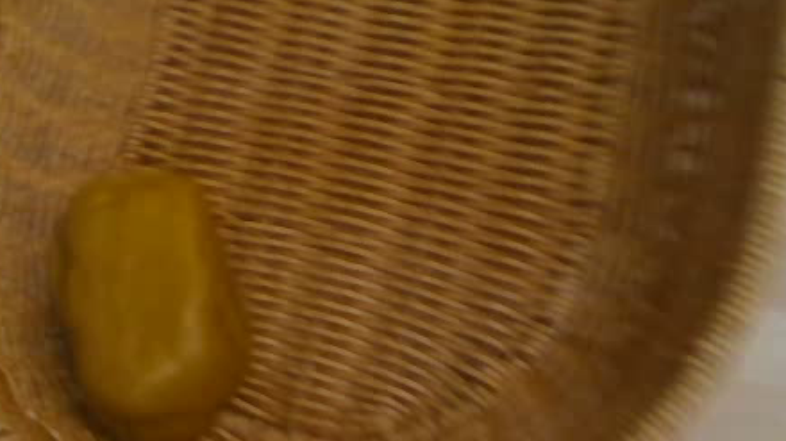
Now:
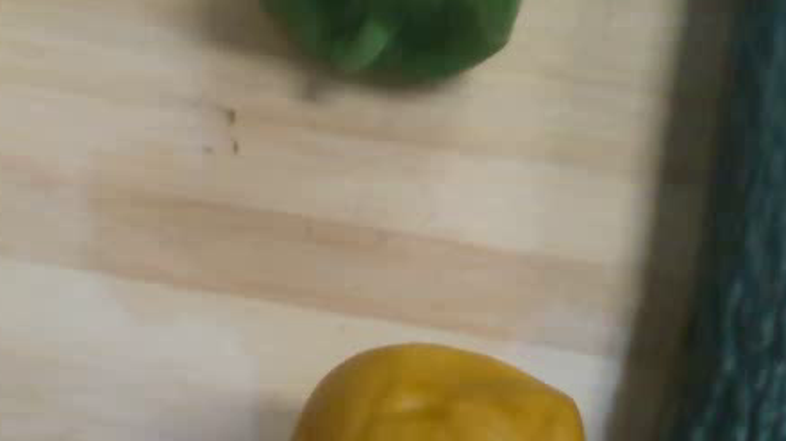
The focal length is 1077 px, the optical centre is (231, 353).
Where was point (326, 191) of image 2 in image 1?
out of view
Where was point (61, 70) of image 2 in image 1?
out of view
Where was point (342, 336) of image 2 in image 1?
out of view
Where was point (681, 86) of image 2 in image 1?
out of view
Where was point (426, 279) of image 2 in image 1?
out of view
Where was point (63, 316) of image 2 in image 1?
out of view
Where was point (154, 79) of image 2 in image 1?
out of view
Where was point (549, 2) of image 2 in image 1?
out of view
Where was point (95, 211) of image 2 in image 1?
out of view
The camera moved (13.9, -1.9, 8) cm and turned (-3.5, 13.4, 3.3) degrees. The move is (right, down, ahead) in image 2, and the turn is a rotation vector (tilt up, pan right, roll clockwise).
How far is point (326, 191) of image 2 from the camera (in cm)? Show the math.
Match in image 1: out of view, so can't triangulate
Depth ≈ 28.5 cm
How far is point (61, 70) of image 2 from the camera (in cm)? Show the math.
Match in image 1: out of view, so can't triangulate
Depth ≈ 29.2 cm
